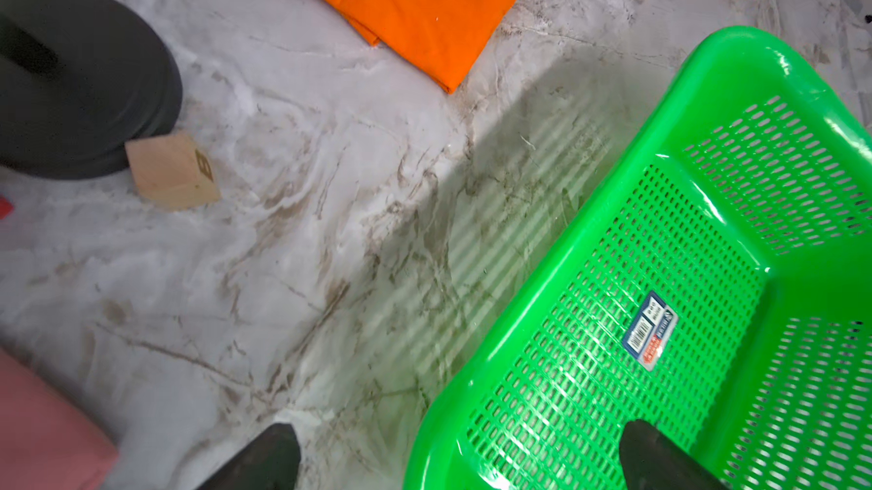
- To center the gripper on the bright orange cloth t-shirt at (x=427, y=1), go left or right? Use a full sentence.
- To reach the bright orange cloth t-shirt at (x=427, y=1), the hand has to go left.
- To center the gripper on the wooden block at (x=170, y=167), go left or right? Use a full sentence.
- To reach the wooden block at (x=170, y=167), the hand has to go left.
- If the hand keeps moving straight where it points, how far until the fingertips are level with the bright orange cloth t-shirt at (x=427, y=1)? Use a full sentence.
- Measured along the approach axis, the fingertips are short of the bright orange cloth t-shirt at (x=427, y=1) by 25.3 centimeters.
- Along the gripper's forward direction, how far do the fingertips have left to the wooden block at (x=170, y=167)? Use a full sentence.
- The wooden block at (x=170, y=167) lies ahead of the gripper tips, along the gripper axis, by 11.9 centimeters.
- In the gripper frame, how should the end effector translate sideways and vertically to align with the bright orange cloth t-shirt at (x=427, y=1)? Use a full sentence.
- The in-plane displacement from the gripper axis to the bright orange cloth t-shirt at (x=427, y=1) amounts to 2.8 centimeters left and 13.6 centimeters up.
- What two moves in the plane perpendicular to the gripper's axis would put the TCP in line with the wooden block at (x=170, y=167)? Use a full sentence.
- In the tool frame, pointing the fingers straight at the wooden block at (x=170, y=167) calls for a shift of 16.2 centimeters left and 4.5 centimeters up.
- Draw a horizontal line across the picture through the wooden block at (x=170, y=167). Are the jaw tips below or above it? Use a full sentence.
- The jaw tips appear below the wooden block at (x=170, y=167) in the picture.
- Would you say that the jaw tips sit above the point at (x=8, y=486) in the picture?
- Yes.
